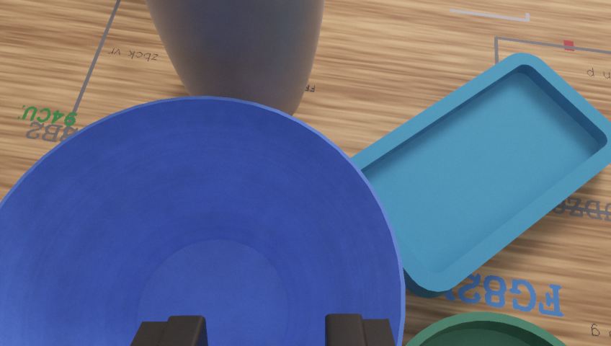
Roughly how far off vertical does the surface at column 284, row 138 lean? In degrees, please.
22°

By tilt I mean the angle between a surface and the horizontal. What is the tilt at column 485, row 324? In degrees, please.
80°

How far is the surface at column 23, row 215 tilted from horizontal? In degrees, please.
70°

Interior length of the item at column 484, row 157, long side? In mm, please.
132 mm

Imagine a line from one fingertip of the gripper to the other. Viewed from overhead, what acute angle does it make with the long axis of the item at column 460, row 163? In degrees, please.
35°

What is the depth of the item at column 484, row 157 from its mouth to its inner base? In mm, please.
8 mm

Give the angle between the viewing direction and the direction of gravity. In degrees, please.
25°

